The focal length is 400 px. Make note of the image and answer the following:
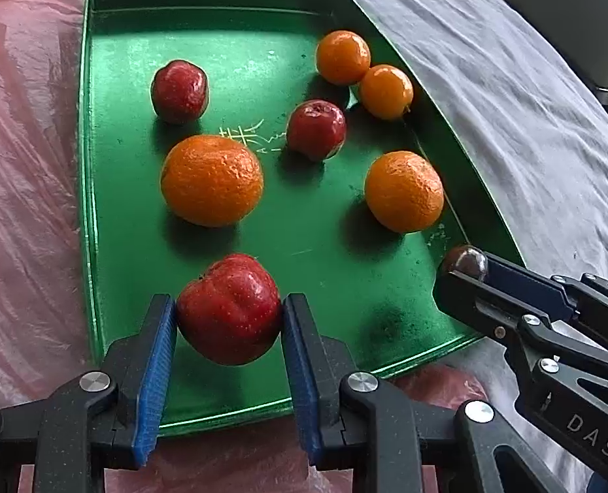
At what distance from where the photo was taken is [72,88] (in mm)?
192

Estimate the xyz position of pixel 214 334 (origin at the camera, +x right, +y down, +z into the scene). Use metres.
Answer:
(-0.025, 0.025, 0.110)

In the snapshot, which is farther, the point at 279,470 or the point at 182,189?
the point at 182,189

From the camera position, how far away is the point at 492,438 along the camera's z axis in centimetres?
6.8

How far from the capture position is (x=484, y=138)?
0.914 feet

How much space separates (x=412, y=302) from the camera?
0.678 feet

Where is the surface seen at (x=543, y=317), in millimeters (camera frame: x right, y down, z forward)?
(94, 29, 134)

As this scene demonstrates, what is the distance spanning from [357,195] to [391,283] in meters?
0.055

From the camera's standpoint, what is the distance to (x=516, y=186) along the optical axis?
0.267 m

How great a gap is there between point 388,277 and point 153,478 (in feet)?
0.482

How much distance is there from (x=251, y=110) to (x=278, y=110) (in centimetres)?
1.8

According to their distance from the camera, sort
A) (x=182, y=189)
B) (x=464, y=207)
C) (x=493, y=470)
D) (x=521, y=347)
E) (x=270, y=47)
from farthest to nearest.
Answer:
1. (x=270, y=47)
2. (x=464, y=207)
3. (x=182, y=189)
4. (x=521, y=347)
5. (x=493, y=470)

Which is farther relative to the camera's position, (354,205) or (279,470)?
(354,205)

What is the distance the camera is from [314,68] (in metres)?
0.272

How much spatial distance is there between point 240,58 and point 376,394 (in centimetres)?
24.5

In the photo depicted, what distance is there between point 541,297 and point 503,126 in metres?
0.189

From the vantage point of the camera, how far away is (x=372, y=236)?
218 mm

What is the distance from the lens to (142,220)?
18.0cm

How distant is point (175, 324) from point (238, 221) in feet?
0.289

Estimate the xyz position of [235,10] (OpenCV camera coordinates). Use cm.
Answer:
(-5.0, -19.2, 28.3)

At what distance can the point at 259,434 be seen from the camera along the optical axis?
15.1 cm

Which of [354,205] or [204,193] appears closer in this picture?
[204,193]

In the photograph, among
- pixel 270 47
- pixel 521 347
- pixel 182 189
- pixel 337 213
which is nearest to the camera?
pixel 521 347
